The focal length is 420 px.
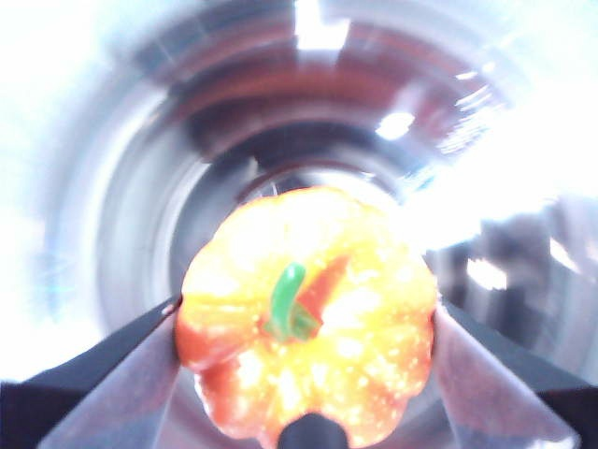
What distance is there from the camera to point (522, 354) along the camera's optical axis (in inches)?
3.70

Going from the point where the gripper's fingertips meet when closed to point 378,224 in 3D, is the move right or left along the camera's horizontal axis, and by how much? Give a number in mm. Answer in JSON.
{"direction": "right", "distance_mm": 20}

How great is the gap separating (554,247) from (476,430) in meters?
0.139

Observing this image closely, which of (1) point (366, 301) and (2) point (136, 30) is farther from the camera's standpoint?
(2) point (136, 30)

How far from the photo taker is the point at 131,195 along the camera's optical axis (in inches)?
8.26

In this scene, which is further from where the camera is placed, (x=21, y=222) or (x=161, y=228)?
(x=161, y=228)

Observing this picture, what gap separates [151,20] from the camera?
179 mm

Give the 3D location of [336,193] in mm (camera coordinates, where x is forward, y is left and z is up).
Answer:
(119, -9, 8)

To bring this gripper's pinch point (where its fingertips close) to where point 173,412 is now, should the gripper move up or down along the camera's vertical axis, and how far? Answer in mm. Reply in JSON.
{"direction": "down", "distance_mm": 59}

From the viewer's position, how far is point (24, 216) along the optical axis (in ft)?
0.581

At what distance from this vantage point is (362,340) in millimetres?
102

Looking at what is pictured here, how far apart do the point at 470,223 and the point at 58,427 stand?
0.218 metres

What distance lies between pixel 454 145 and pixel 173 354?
0.590ft

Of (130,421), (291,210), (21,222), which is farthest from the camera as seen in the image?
(21,222)

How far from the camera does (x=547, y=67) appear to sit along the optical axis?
18.1 cm

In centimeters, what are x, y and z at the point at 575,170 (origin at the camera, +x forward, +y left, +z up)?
(18.8, -11.9, 2.3)

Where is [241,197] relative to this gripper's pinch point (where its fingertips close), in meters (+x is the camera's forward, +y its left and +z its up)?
(0.120, 0.039, 0.041)

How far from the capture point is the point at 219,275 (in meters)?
0.107

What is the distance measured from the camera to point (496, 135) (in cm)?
20.8

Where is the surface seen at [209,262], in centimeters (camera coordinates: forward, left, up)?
(11.1, 2.5, -1.0)

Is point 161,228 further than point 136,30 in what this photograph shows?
Yes

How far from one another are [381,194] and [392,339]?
168 mm

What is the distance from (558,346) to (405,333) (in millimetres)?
134

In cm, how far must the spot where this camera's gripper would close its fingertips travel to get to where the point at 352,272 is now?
3.1

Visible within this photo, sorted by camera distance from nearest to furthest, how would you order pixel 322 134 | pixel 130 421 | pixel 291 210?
pixel 130 421, pixel 291 210, pixel 322 134

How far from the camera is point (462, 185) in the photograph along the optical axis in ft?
0.773
